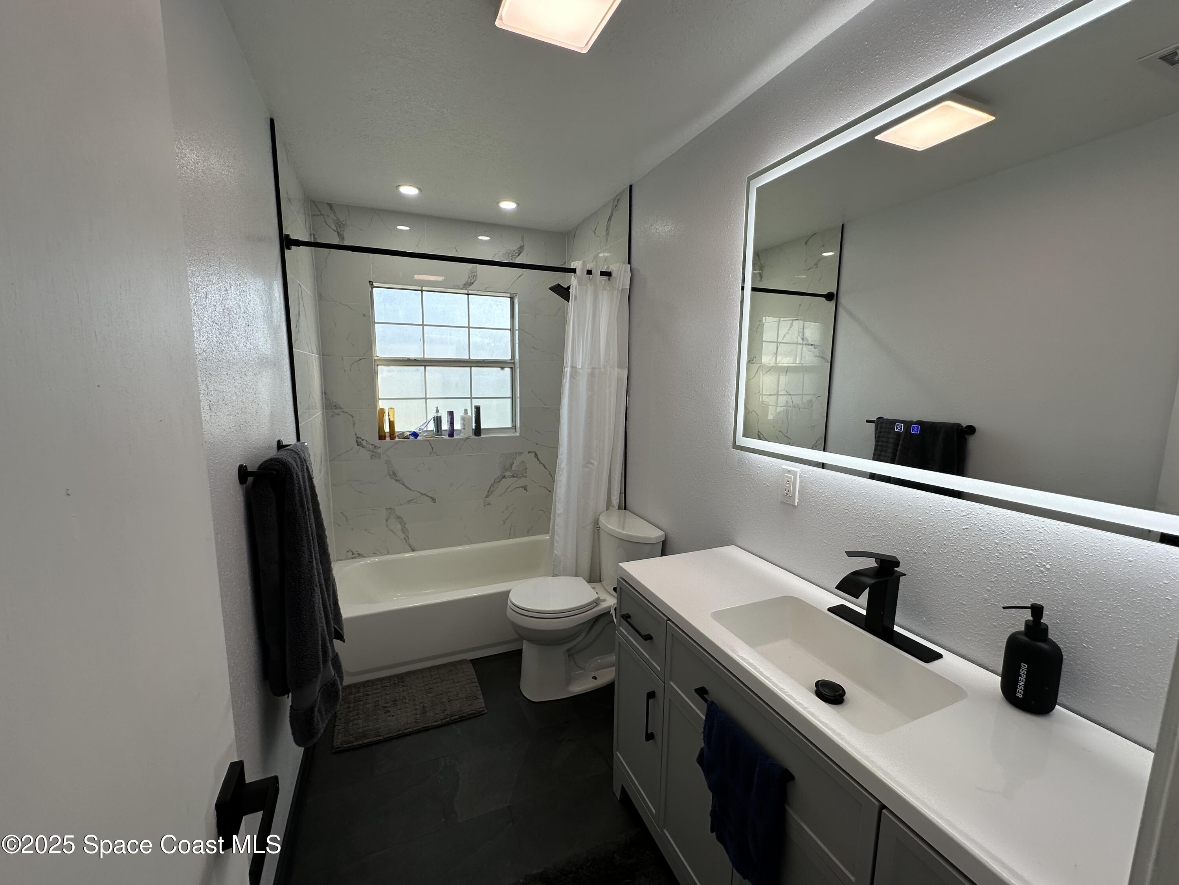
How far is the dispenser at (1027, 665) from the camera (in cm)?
91.3
